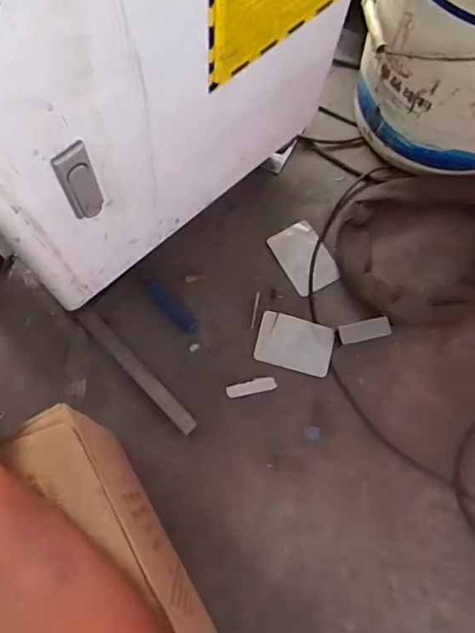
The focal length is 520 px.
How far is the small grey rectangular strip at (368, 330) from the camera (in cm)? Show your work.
Edges: (339, 336), (390, 324)
Physical size ≈ 7.0 cm
Size in pixels = √((390 − 339)² + (336 − 324)²) = 52 px
Distance from the camera = focal length × physical size / size in pixels = 520 × 7.0 / 52 = 70.0 cm
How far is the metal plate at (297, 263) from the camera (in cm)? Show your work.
Edges: (285, 228), (322, 288)
Physical size ≈ 10.1 cm
Size in pixels = √((322 − 285)² + (288 − 228)²) = 70 px
Distance from the camera = focal length × physical size / size in pixels = 520 × 10.1 / 70 = 75.0 cm
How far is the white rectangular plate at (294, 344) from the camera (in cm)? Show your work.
Edges: (257, 333), (331, 354)
Physical size ≈ 10.2 cm
Size in pixels = √((331 − 257)² + (354 − 333)²) = 77 px
Distance from the camera = focal length × physical size / size in pixels = 520 × 10.2 / 77 = 68.9 cm
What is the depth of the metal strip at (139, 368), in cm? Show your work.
Edges: (80, 310), (193, 430)
Physical size ≈ 21.4 cm
Size in pixels = √((193 − 80)² + (430 − 310)²) = 165 px
Distance from the camera = focal length × physical size / size in pixels = 520 × 21.4 / 165 = 67.4 cm
